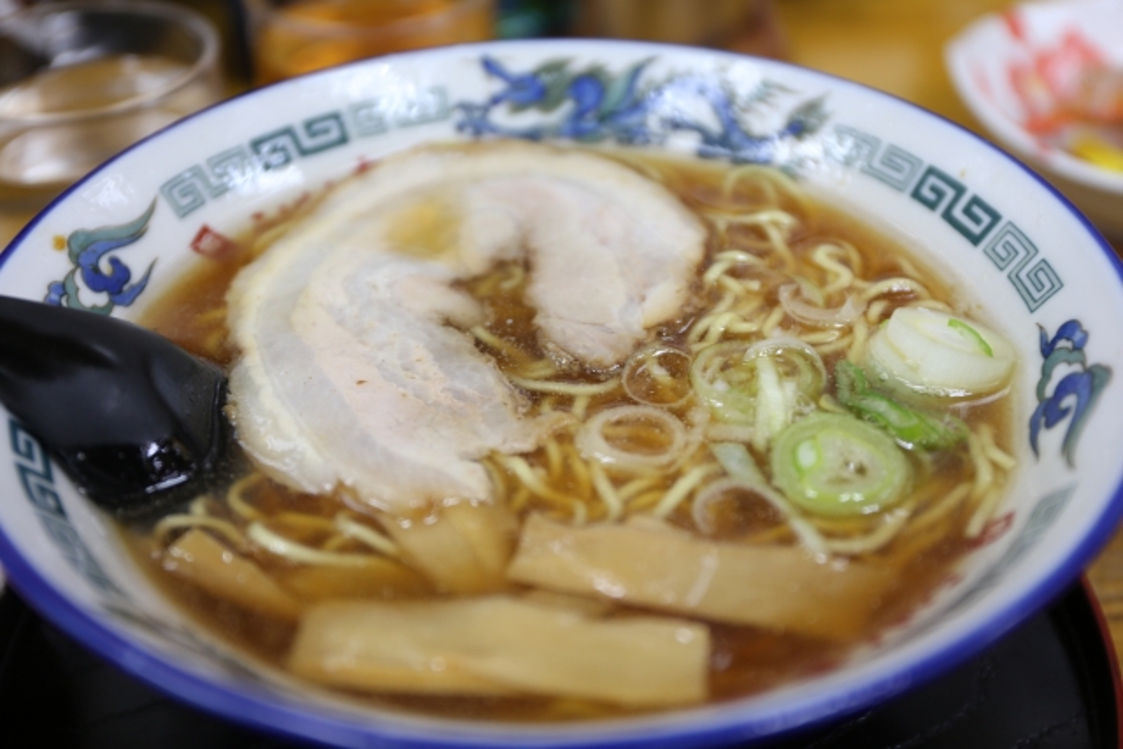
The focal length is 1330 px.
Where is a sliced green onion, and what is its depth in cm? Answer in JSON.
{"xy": [939, 356], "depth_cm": 22.5}
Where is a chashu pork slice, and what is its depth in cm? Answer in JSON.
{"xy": [407, 314], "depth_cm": 24.2}
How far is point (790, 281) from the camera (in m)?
0.254
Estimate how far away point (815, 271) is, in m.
0.258
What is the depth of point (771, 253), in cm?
26.3
